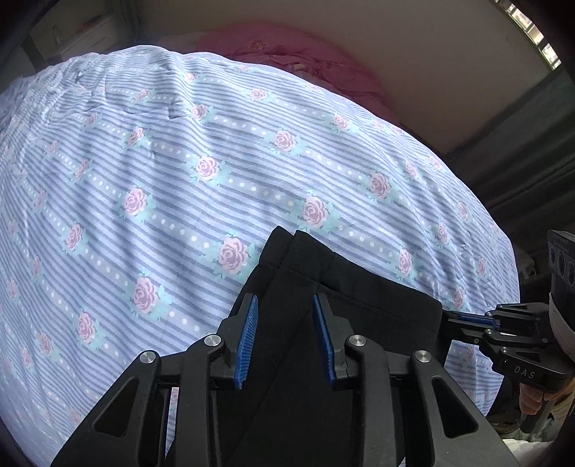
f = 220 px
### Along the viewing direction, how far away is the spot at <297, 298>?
13.0 centimeters.

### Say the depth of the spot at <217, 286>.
12.9 centimeters.

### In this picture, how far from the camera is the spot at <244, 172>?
15.3 centimeters.

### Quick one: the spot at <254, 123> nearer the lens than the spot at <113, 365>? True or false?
False.

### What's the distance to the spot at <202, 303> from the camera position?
12.5 centimeters.

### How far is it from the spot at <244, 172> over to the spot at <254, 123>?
5.3 centimeters.

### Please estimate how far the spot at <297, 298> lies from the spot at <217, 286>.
4.9 centimeters.

